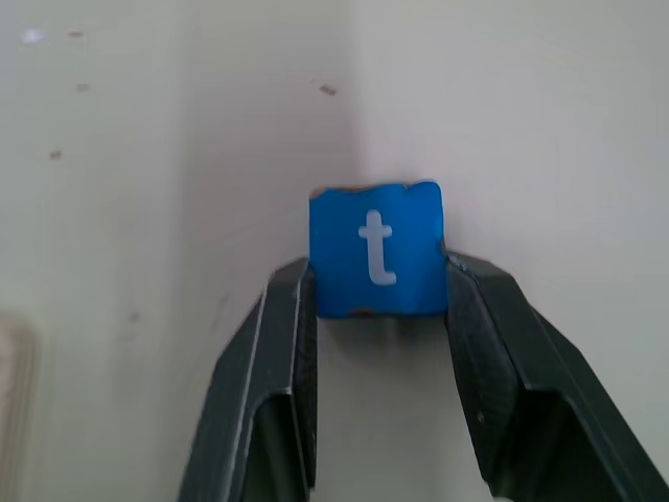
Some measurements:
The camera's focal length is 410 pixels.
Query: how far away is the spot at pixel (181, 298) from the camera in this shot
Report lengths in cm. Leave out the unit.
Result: 11.1
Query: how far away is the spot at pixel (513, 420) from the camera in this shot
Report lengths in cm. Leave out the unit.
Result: 6.2
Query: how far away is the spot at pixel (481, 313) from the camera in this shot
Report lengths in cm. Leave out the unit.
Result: 7.1
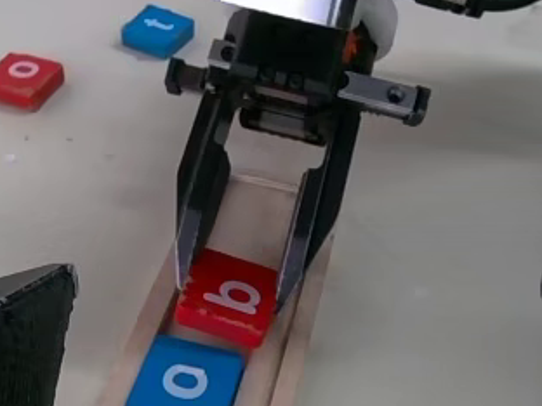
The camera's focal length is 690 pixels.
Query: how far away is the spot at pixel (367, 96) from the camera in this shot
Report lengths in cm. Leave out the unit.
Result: 23.0
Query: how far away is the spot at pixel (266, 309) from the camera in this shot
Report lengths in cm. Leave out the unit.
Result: 23.2
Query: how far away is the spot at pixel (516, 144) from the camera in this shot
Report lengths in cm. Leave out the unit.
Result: 33.1
